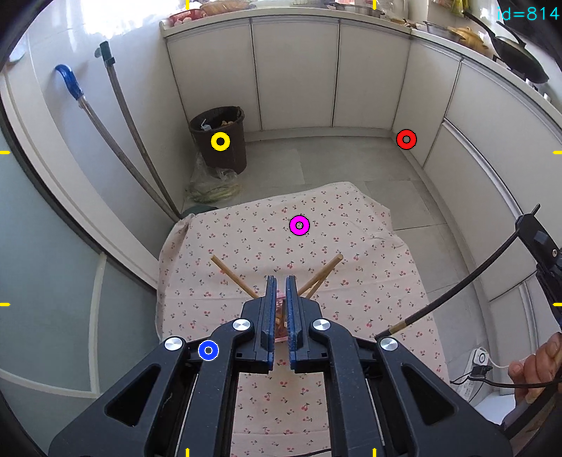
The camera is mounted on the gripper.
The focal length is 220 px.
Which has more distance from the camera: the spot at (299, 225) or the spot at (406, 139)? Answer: The spot at (406, 139)
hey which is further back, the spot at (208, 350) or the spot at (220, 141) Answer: The spot at (220, 141)
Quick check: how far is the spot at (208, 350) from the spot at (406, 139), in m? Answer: Approximately 1.330 m
